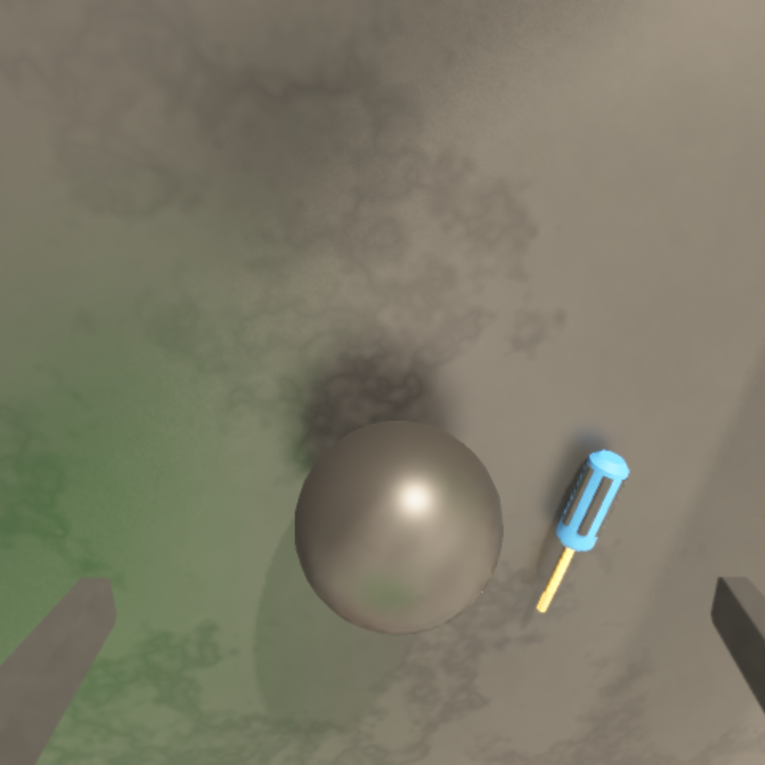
**Question:** Tell me whether the jaws would still fall short of the ball once pushed 4 cm along their axis.
**Answer:** Yes

**Question:** Under 40 cm from my fingertips to the screwdriver?
**Answer:** Yes

**Question:** the spot at <306, 513> less than 30 cm from the end effector fingertips
**Answer:** Yes

**Question:** What distance along the pointing axis separates the jaws from the spot at <64, 537>? [cm] Round it.
**Answer:** 12 cm more.

**Question:** How should I move, left or right, to get my gripper in line with the spot at <64, 537>?
**Answer:** The spot at <64, 537>? left.

